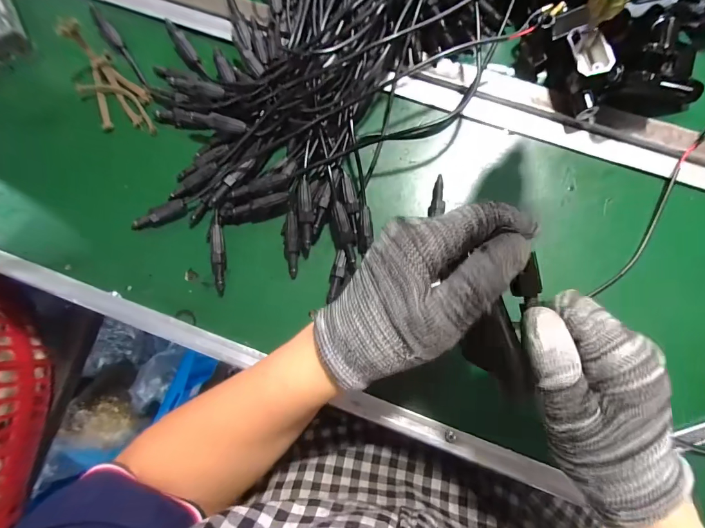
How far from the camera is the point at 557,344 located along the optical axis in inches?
6.90

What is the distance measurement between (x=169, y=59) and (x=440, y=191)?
11.27 inches

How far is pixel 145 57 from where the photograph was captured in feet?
1.188

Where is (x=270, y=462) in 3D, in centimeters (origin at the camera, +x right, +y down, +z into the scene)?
(-5.6, 13.7, 25.6)

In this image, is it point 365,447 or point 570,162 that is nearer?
point 570,162

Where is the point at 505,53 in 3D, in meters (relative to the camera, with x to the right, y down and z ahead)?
(0.133, -0.181, 0.316)

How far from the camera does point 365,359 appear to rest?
190 mm

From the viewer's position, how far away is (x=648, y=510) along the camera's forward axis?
165 millimetres

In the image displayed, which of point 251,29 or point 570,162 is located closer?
point 570,162

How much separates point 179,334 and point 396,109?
0.265 meters

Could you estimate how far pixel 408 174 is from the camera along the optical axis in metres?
0.322

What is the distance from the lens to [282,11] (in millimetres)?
311

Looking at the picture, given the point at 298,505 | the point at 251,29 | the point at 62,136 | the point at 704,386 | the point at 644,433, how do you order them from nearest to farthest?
the point at 644,433, the point at 298,505, the point at 704,386, the point at 251,29, the point at 62,136

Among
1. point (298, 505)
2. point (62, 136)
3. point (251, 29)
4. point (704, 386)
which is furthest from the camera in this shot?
point (62, 136)

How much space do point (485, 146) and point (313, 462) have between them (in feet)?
1.032

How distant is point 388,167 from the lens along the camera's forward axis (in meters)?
0.325

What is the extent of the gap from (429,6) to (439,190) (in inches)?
5.59

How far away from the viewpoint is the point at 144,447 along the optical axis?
0.843ft

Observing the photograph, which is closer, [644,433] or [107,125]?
[644,433]

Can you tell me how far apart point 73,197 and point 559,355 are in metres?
0.489

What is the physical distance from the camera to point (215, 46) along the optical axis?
13.67 inches

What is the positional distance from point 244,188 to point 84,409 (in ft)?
2.429

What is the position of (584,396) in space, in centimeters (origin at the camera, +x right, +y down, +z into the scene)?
(11.1, 6.3, 16.9)
